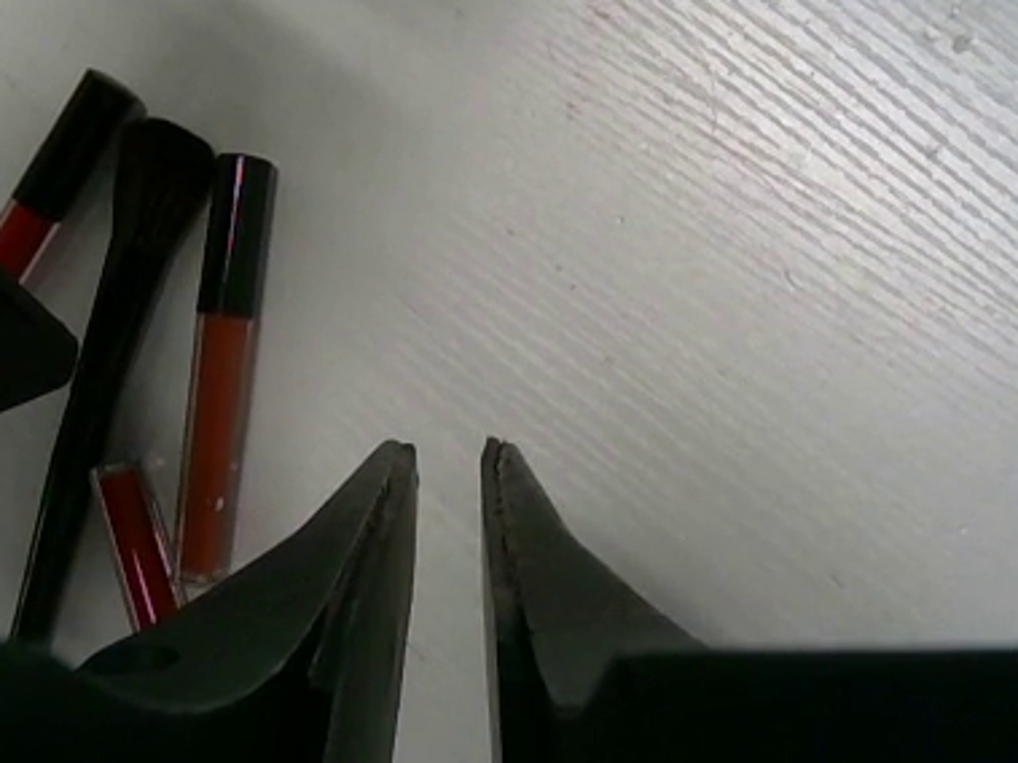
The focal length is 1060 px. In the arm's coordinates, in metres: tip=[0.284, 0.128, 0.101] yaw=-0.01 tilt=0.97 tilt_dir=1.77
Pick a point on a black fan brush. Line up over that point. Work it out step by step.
Black fan brush: at (165, 162)
Where the gripper would land: (580, 448)
Gap right in the image ≈ -0.103 m
Gap up in the image ≈ 0.070 m
Image right, in the arm's axes = (cos(yaw), sin(yaw)) = (cos(-0.01), sin(-0.01)) = (1.000, -0.010)
Image up, in the arm's axes = (-sin(yaw), cos(yaw)) = (0.010, 1.000)
Move = gap right * image right + gap up * image up = -0.103 * (1.000, -0.010) + 0.070 * (0.010, 1.000) = (-0.102, 0.071) m
Target = tip + move = (0.284, 0.128) + (-0.102, 0.071) = (0.182, 0.199) m
Distance to move = sqrt((-0.102)^2 + 0.071^2) = 0.124 m
Already lined up (within 0.02 m)? 0.124 >= 0.02, so no
